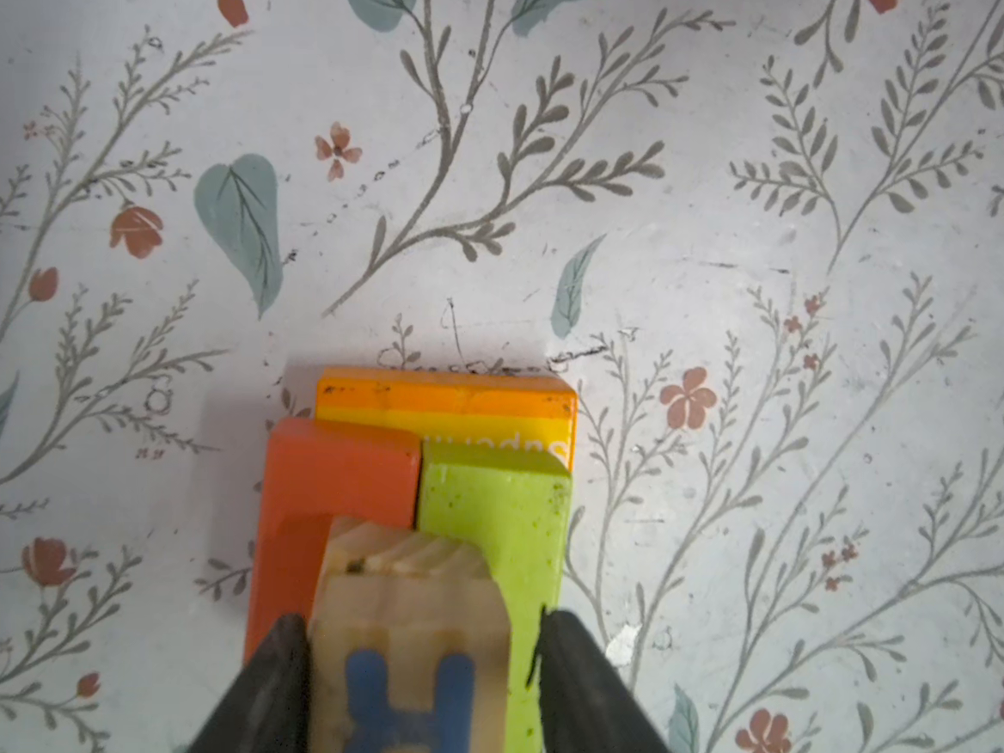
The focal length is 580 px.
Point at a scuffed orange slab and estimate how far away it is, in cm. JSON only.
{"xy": [443, 396], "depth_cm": 12.7}
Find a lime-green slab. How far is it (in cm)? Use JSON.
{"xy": [496, 520], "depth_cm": 11.4}
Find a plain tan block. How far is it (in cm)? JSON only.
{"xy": [407, 553], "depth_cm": 10.3}
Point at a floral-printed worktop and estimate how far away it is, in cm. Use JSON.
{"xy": [15, 74], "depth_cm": 13.1}
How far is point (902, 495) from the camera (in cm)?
14.9
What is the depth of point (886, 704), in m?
0.154
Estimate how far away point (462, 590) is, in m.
0.095
